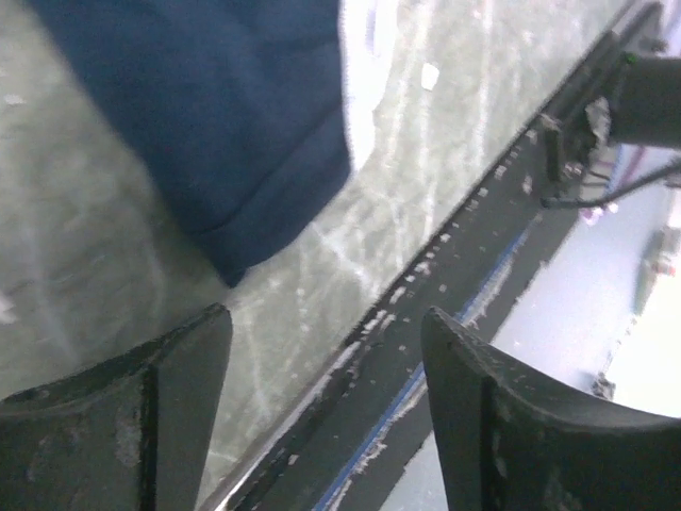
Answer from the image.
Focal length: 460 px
The range from the camera to pixel [232, 87] is 132 millimetres.
The range from the camera to pixel [155, 395] is 90 millimetres.
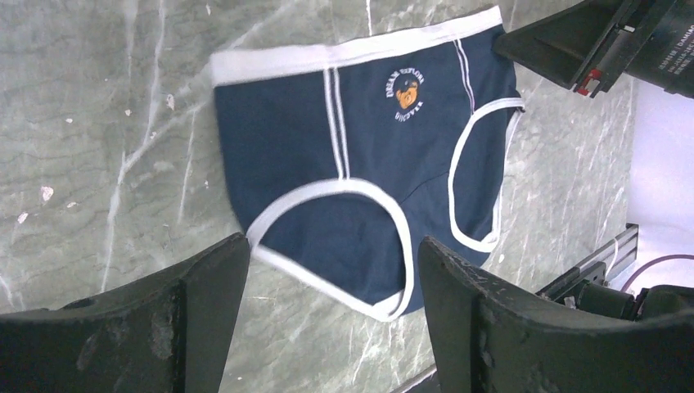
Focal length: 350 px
The range from the camera to pixel [227, 58] is 190 millimetres.
The range from the camera to pixel [325, 136] is 231 millimetres.
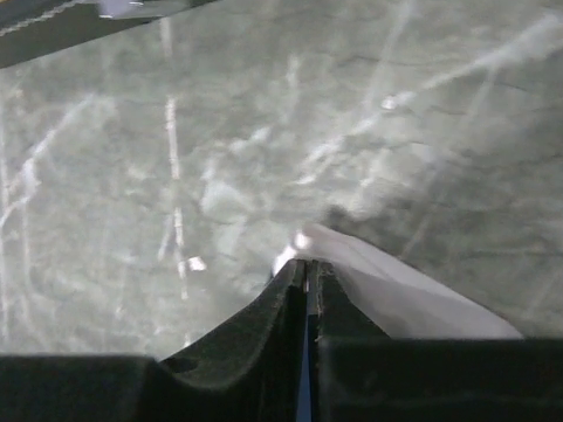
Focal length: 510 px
The range from the camera to pixel [70, 343] is 302 millimetres.
The range from the camera to pixel [388, 27] is 119 millimetres.
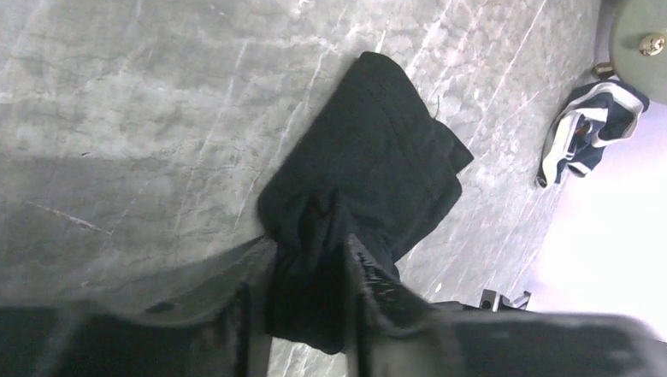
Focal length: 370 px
The range from the camera to pixel [387, 302] is 79 millimetres.
The range from the camera to pixel [398, 223] is 198 millimetres.
